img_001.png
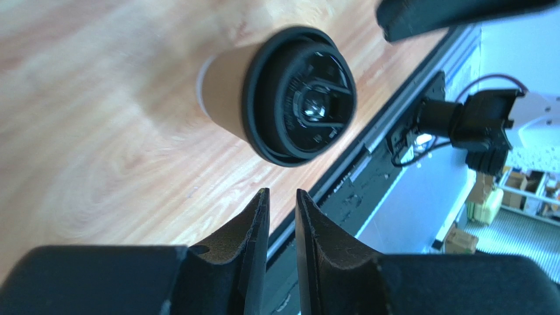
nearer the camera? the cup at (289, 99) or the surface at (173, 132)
The cup at (289, 99)

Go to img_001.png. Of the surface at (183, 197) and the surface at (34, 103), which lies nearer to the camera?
The surface at (34, 103)

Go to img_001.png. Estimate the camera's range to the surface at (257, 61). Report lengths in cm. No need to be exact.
16 cm

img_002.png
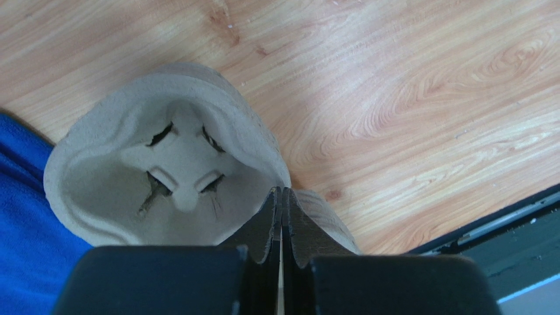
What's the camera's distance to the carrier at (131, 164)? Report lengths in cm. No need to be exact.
16 cm

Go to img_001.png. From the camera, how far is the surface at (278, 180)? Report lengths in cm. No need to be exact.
32 cm

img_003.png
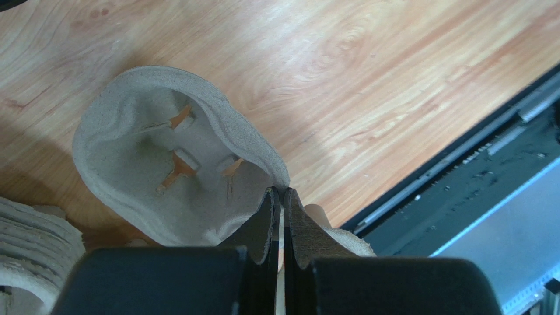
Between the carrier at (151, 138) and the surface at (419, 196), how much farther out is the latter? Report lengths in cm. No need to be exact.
16 cm

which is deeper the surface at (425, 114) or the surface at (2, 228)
The surface at (425, 114)

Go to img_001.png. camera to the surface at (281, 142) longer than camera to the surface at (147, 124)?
No

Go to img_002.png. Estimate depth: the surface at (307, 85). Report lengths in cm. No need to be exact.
22 cm

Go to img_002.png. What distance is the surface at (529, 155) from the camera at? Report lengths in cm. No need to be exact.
29 cm

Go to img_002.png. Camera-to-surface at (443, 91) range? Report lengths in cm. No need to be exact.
24 cm

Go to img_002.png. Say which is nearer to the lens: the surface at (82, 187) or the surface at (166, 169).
The surface at (82, 187)

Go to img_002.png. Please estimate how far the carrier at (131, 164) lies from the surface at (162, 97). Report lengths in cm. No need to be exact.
6 cm

